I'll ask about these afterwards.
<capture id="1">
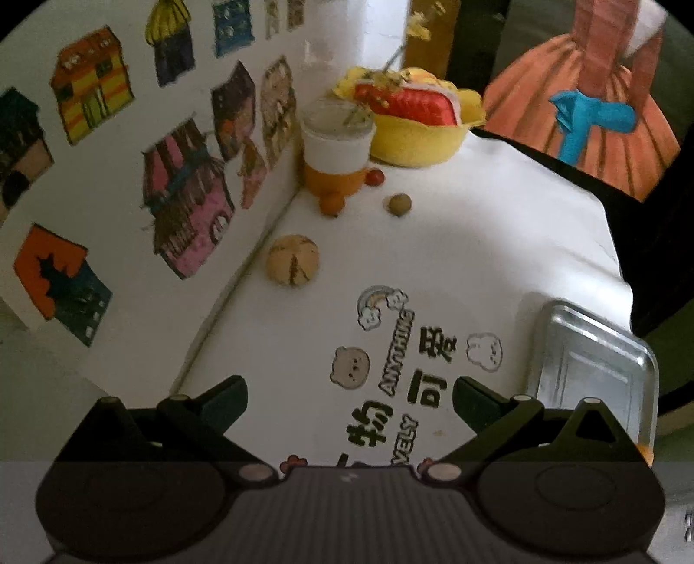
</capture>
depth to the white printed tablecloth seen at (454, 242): 0.368 m
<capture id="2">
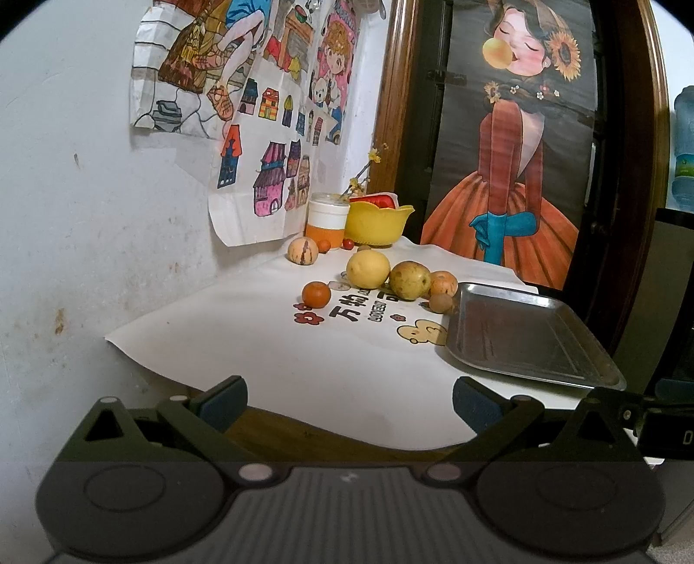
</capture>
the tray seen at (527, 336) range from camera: 0.369 m
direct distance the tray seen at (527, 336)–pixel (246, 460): 0.398 m
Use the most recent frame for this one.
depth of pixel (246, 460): 0.063 m
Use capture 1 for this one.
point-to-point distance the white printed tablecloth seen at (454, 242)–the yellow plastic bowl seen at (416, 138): 0.139 m
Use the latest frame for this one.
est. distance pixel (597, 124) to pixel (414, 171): 0.797 m
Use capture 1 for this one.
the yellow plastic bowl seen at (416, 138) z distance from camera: 0.359 m
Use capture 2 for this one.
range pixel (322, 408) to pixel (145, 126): 0.274 m
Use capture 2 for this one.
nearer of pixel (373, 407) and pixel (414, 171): pixel (373, 407)
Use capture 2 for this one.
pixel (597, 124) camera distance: 0.816 m
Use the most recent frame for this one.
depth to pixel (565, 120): 0.847 m
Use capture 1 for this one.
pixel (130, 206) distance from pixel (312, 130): 0.229 m
